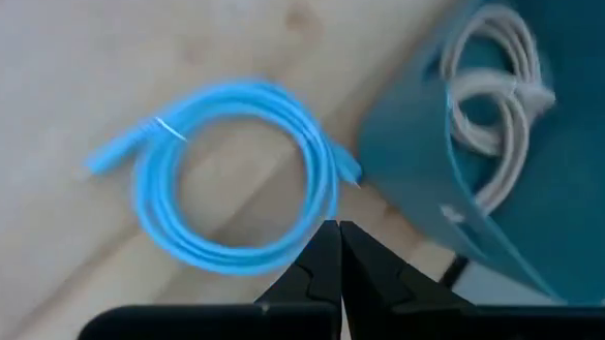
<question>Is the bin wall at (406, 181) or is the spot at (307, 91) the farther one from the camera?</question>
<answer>the spot at (307, 91)</answer>
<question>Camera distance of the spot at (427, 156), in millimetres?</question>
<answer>186 mm</answer>
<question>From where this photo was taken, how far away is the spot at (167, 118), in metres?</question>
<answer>0.21 m</answer>
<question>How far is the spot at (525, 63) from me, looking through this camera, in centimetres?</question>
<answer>33 cm</answer>
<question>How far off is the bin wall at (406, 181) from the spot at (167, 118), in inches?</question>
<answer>6 in</answer>
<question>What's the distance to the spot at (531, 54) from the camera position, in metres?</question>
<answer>0.33 m</answer>
